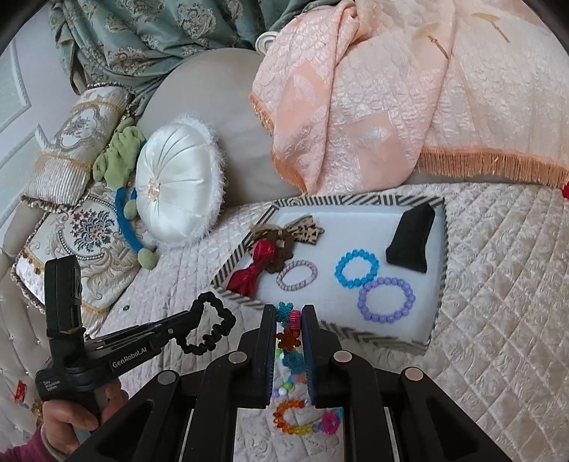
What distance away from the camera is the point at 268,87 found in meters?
0.453

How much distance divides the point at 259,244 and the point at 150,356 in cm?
26.0

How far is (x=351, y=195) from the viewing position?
38.0cm

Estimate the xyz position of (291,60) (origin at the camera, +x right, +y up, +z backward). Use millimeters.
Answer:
(15, 352, -382)

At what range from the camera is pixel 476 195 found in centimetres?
29.9

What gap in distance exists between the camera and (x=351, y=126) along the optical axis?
15.48 inches

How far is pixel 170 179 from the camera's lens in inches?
21.51

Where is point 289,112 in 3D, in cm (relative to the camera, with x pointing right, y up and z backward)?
(1.0, 23.7, -41.7)

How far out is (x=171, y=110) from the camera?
0.617 meters

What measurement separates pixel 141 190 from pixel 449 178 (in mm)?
817

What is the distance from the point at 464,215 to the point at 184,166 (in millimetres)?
598

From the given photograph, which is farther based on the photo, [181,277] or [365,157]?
[181,277]

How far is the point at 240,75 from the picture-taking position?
48.0 cm

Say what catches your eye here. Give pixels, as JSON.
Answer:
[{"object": "bead bracelet", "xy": [293, 358]}]

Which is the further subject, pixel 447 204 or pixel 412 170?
pixel 412 170

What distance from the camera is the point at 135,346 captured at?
122 mm

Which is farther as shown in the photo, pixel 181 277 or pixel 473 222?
pixel 181 277

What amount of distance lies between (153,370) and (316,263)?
33.4 cm
